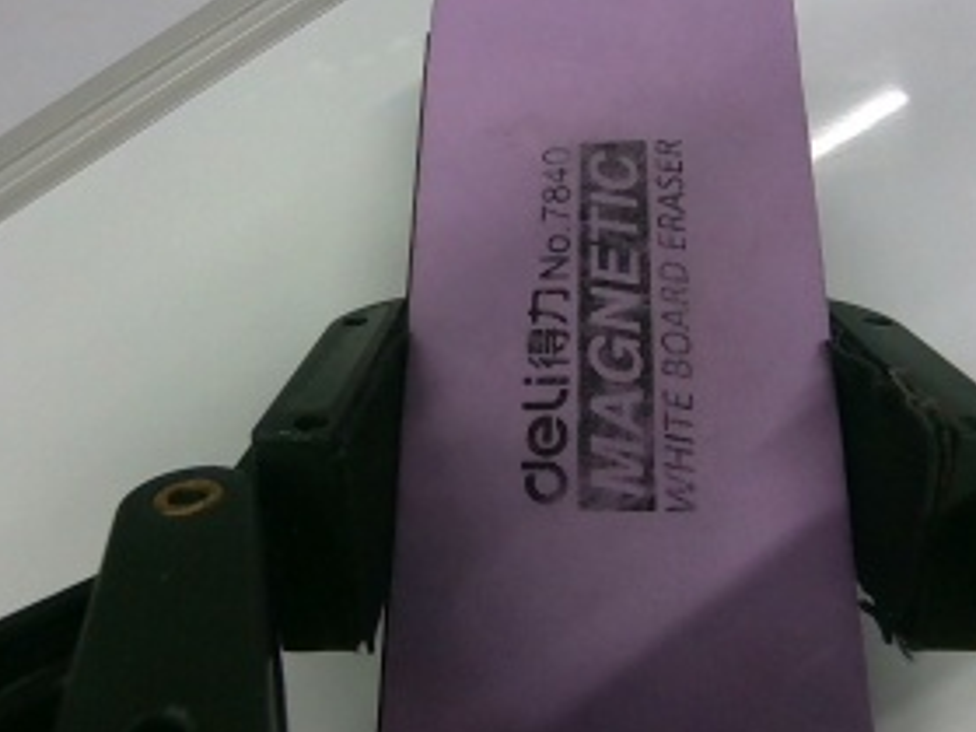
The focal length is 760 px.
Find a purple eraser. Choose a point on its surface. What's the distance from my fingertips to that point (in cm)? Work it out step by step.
Where the fingertips would meet: at (599, 384), depth ≈ 11.4 cm
Purple eraser: at (624, 618), depth ≈ 7.4 cm
Forward = object depth - fingertip depth = 7.4 - 11.4 = -4.0 cm
Right of the fingertips ≈ -0.1 cm
Down from the fingertips ≈ 2.0 cm
Straight-line distance = √(forward² + right² + down²) = √((-4.0)² + (-0.1)² + 2.0²) = 4.5 cm
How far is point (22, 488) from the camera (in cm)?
13.1
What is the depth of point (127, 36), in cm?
17.0
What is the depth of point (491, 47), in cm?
9.7
